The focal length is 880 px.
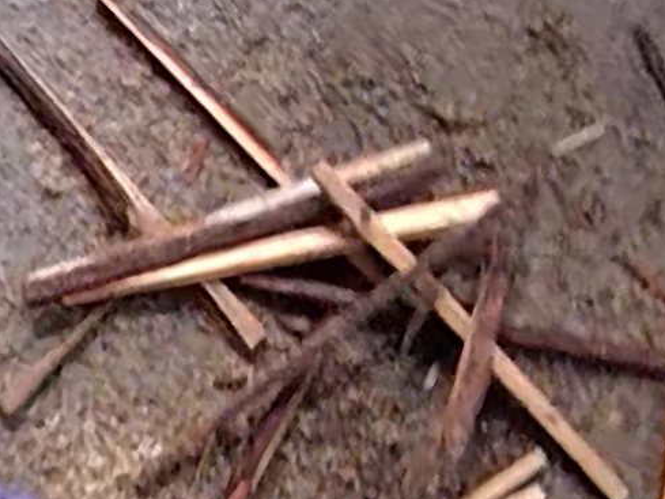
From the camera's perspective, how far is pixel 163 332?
3.189 ft

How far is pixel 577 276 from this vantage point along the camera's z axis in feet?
3.440

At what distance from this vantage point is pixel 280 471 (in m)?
0.956

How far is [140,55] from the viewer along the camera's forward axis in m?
1.033

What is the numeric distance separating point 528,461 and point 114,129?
601 mm

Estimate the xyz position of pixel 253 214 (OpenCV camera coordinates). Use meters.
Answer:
(-0.089, -0.040, 0.987)

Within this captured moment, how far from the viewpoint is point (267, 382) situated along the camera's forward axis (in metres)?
0.975

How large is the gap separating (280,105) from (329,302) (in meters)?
0.246

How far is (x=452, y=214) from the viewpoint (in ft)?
3.252

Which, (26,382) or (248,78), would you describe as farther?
(248,78)

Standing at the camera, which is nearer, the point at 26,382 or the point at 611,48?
the point at 26,382

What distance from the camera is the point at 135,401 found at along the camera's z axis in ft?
3.143

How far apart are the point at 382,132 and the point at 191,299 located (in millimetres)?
298

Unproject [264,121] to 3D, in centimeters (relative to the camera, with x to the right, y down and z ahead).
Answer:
(-8.1, -15.1, 103.3)

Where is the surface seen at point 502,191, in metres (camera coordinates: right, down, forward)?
(0.202, -0.070, 1.057)

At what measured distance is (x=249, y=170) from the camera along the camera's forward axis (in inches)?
40.14

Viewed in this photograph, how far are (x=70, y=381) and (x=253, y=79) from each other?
1.347 ft

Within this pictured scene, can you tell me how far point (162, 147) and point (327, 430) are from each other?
37.9 centimetres

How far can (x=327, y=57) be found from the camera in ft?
3.473

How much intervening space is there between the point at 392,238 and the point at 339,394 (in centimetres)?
18.5
